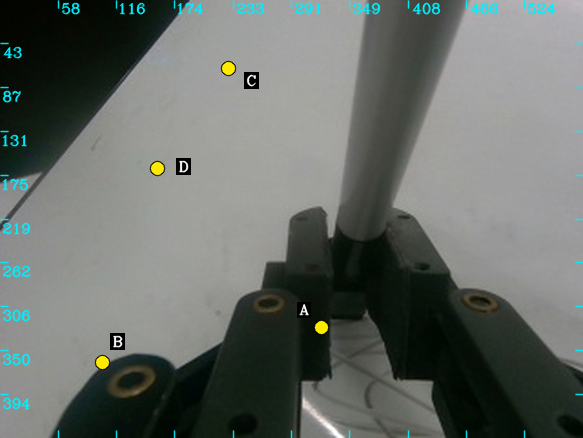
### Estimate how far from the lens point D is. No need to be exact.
7 inches

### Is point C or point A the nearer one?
point A

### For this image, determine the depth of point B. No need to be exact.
6 inches

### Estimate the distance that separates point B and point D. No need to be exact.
3 inches

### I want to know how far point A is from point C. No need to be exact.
6 inches

